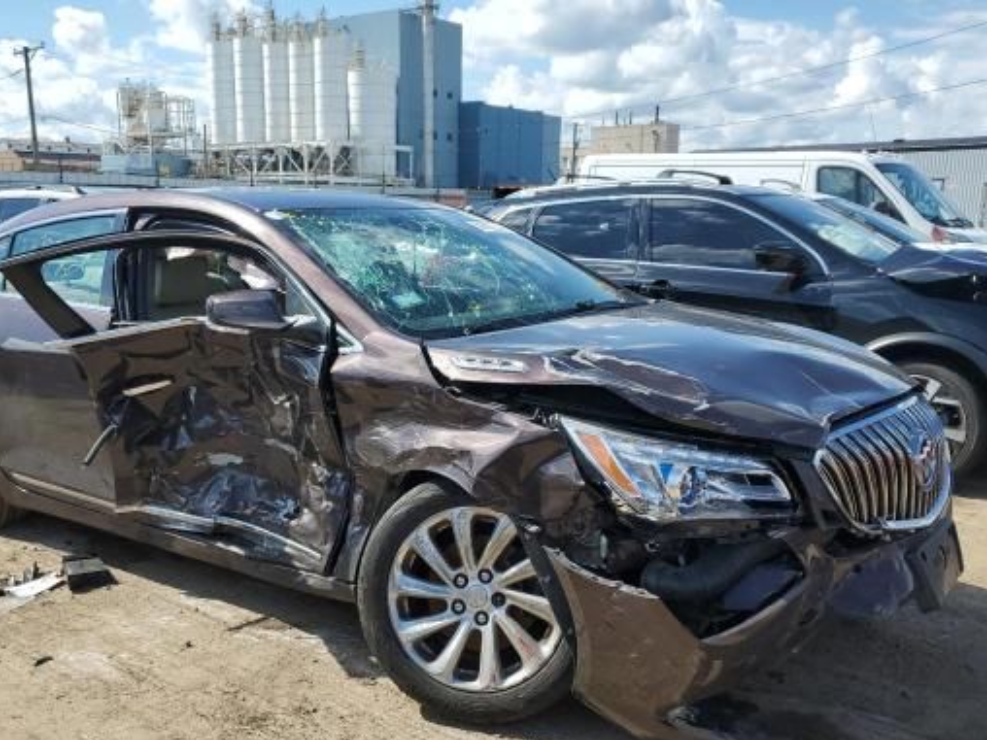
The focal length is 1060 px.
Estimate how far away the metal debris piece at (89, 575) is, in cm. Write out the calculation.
Endpoints: (63, 574), (113, 575)
True span ≈ 22.5 cm
Apparent span = sqrt((113 - 63)^2 + (575 - 574)^2) = 50 px
Distance = focal length * true span / apparent span = 1060 * 22.5 / 50 = 477.0 cm
